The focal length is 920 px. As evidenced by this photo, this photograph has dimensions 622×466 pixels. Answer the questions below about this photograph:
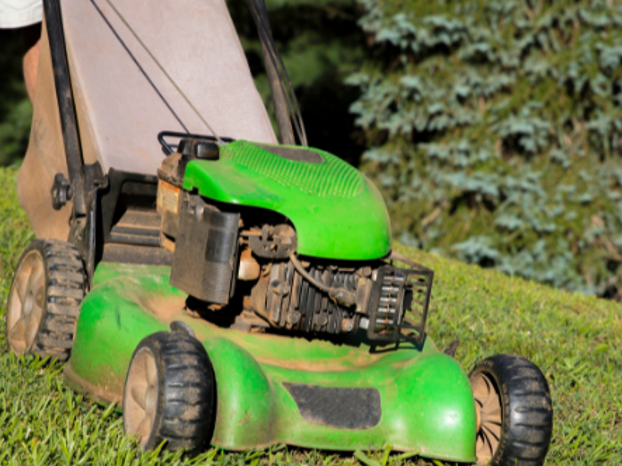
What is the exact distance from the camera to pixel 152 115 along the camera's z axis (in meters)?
3.31

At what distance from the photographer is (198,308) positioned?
2.79 meters

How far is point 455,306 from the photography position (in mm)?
4586

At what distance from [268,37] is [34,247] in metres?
1.12

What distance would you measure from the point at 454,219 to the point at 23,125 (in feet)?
22.0

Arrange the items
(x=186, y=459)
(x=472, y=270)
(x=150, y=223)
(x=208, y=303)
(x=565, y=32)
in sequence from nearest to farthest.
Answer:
(x=186, y=459)
(x=208, y=303)
(x=150, y=223)
(x=472, y=270)
(x=565, y=32)

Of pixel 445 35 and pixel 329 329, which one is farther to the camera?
pixel 445 35

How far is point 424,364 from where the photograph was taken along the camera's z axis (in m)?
2.57

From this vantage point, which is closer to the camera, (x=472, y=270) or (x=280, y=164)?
(x=280, y=164)

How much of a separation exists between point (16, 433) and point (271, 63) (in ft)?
6.23

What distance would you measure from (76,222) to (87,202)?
0.11 m

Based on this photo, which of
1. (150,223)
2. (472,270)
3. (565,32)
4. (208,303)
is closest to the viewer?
(208,303)

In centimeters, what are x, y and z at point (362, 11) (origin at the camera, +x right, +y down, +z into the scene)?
(63, -267, 1108)

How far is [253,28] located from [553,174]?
5623mm

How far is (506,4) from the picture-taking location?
8.12m

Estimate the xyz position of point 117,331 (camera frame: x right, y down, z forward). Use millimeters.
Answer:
(-540, 276, 2553)

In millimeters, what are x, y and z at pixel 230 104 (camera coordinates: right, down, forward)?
(-307, -492, 3511)

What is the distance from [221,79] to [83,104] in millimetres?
621

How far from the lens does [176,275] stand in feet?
8.87

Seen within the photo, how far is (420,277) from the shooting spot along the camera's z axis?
2.64 meters

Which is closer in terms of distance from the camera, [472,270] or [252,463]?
[252,463]

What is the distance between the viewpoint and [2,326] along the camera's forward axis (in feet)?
10.6

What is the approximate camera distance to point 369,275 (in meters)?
2.56
